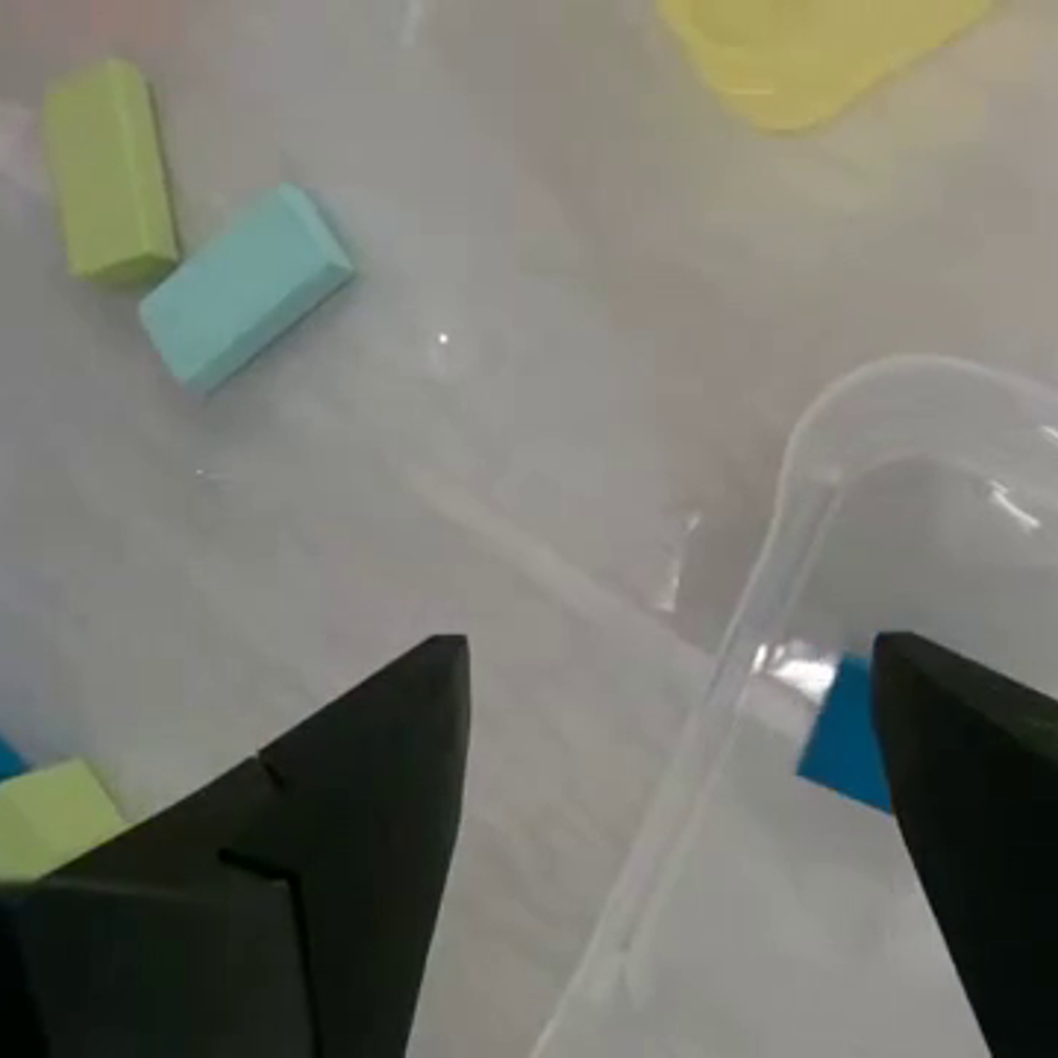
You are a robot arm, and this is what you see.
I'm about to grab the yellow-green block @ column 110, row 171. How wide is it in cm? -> 3.4
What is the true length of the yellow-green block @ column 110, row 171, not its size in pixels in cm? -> 6.3
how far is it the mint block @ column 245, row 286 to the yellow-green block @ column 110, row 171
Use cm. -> 5.8
